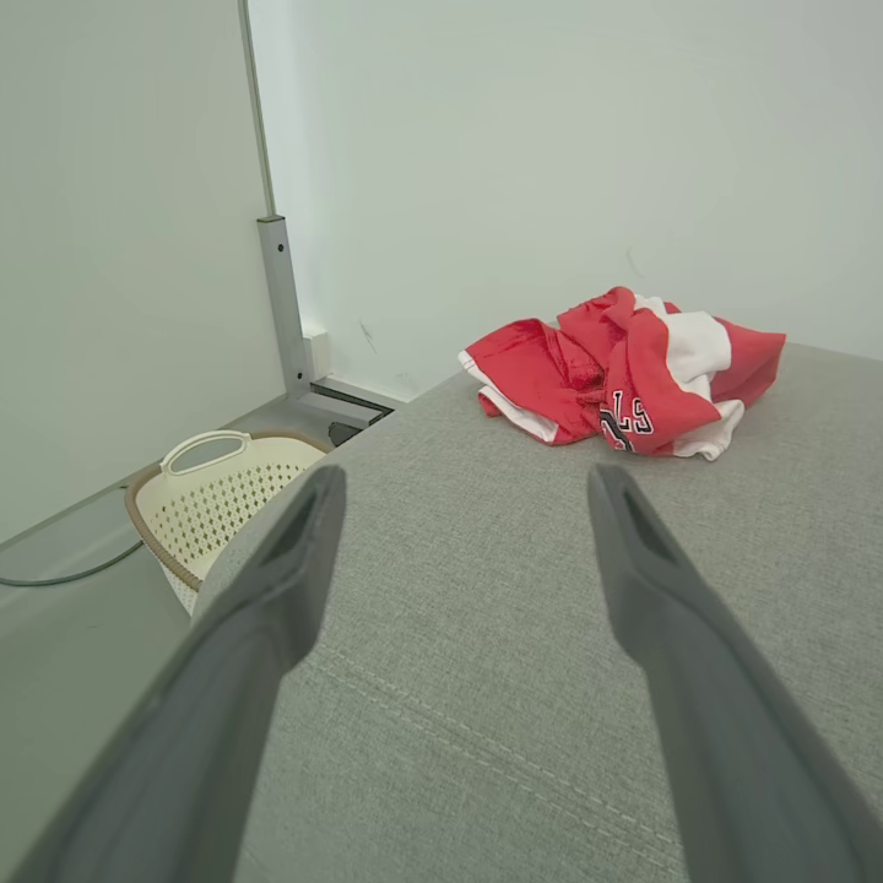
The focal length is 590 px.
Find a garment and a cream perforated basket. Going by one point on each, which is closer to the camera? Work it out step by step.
Garment: at (646, 372), depth ≈ 34.1 cm
Cream perforated basket: at (194, 504), depth ≈ 78.3 cm
Compare the depths: 34.1 < 78.3
Closer: garment
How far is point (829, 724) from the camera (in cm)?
22.0
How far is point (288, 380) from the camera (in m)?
1.068
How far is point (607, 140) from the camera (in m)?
0.709
